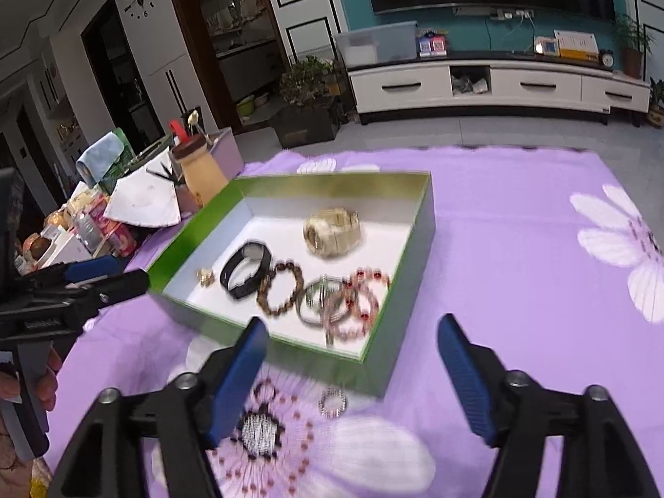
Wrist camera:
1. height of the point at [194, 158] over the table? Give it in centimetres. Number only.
11.0
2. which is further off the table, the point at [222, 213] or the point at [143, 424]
point at [143, 424]
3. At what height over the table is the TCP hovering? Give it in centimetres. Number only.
11.6
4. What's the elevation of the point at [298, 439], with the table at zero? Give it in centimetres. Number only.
0.0
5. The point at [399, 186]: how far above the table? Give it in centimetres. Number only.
5.7
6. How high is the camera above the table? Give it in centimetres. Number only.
22.7
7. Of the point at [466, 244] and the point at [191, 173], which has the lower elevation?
point at [466, 244]
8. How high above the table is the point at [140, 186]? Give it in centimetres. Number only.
9.0
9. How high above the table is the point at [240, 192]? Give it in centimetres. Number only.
5.0
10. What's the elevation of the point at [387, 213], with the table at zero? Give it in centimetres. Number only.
1.9
